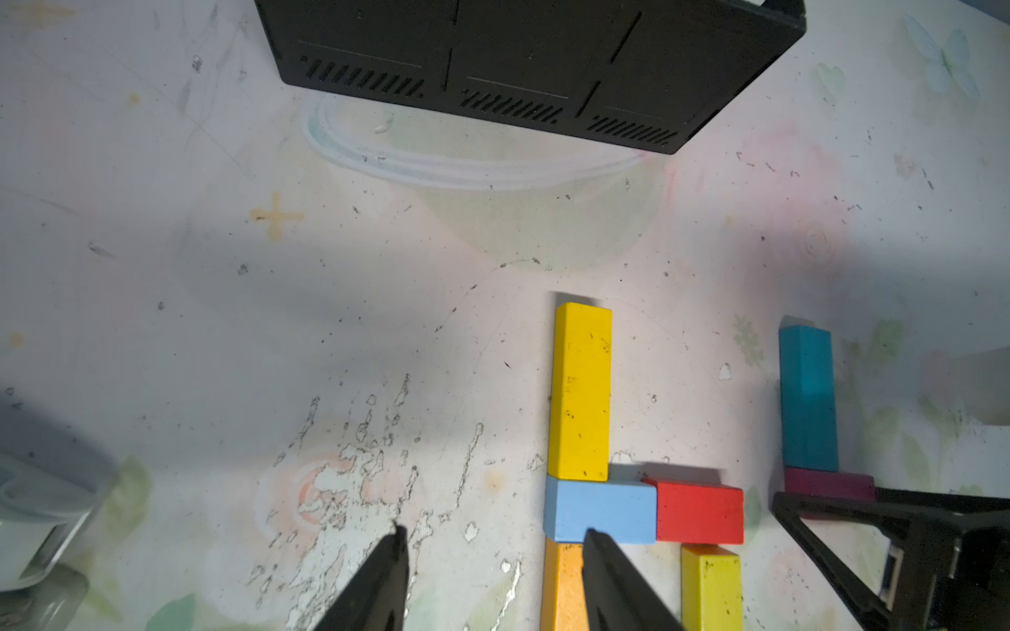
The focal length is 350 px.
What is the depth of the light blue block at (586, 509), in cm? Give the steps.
True span: about 6.3 cm
Edges: (544, 508), (656, 512)
Span in pixels = sqrt((656 - 544)^2 + (512 - 508)^2) = 112 px
Distance = focal length * true span / span in pixels = 350 * 6.3 / 112 = 19.7 cm
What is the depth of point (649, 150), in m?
0.246
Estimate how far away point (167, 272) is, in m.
0.166
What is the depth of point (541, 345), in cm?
20.7
